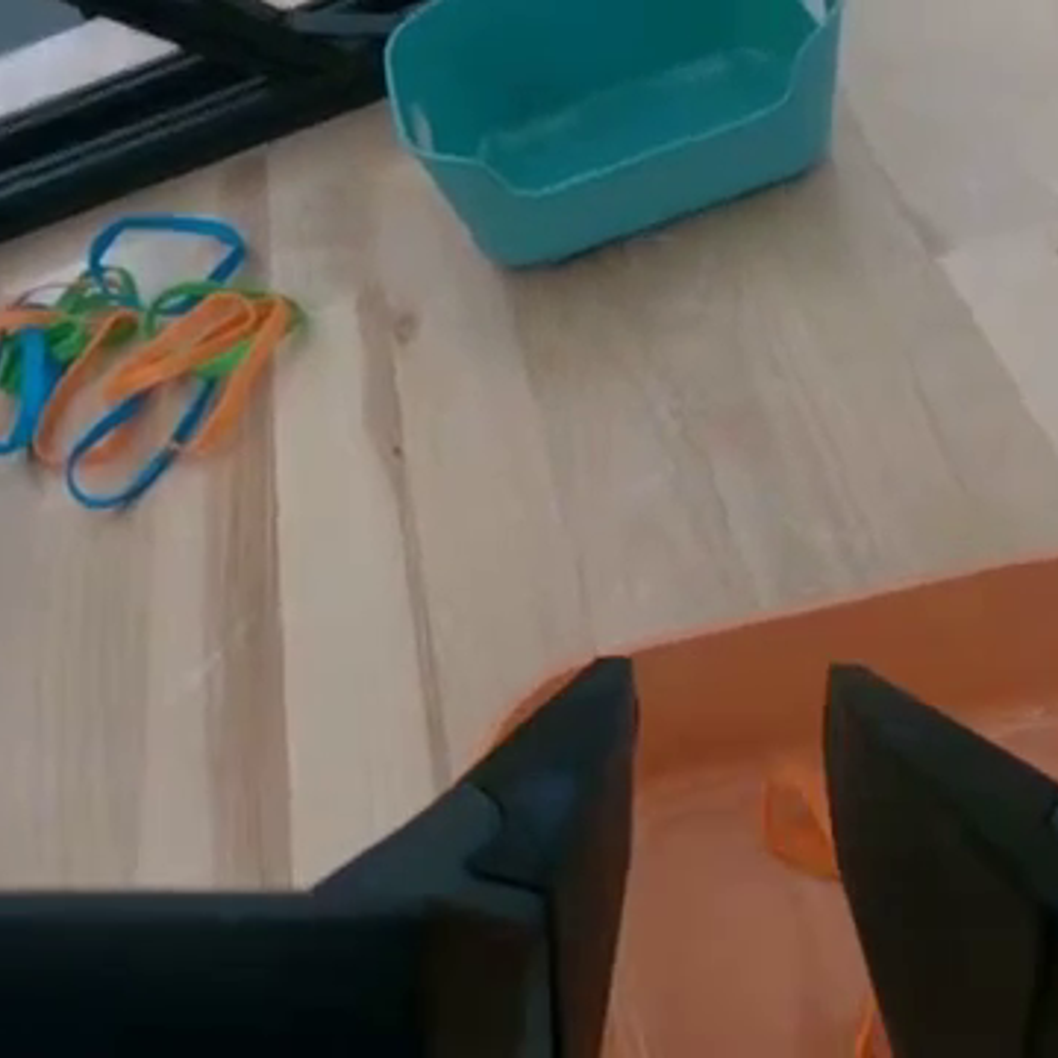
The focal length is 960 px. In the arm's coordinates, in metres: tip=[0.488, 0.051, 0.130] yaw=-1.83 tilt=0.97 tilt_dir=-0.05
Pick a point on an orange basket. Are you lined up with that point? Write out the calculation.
Orange basket: pixel (994, 692)
Going straight down, the gripper lands at: (857, 928)
Gap right in the image ≈ 0.038 m
Gap up in the image ≈ 0.047 m
Image right, in the arm's axes = (cos(yaw), sin(yaw)) = (cos(-1.83), sin(-1.83)) = (-0.256, -0.967)
Image up, in the arm's axes = (-sin(yaw), cos(yaw)) = (0.967, -0.256)
Move = gap right · image right + gap up · image up = 0.038 · (-0.256, -0.967) + 0.047 · (0.967, -0.256) = (0.036, -0.049) m
Target = tip + move = (0.488, 0.051) + (0.036, -0.049) = (0.524, 0.002) m
Length of the move = √(0.036² + (-0.049)²) = 0.061 m
Lined up (within 0.02 m)? 0.061 ≥ 0.02, so no
